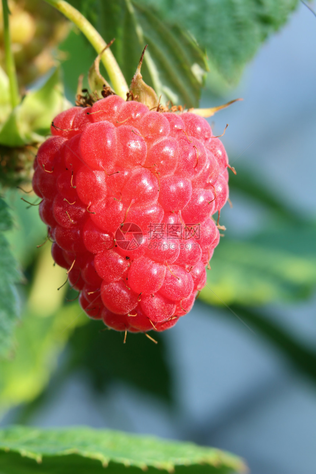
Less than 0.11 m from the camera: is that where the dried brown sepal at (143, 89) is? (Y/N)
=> Y
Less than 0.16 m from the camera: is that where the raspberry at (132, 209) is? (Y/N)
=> Y
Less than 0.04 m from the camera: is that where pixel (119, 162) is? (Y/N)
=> N
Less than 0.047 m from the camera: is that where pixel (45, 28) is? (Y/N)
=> N
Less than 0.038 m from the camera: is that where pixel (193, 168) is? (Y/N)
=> N
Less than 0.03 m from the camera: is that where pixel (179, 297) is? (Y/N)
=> N
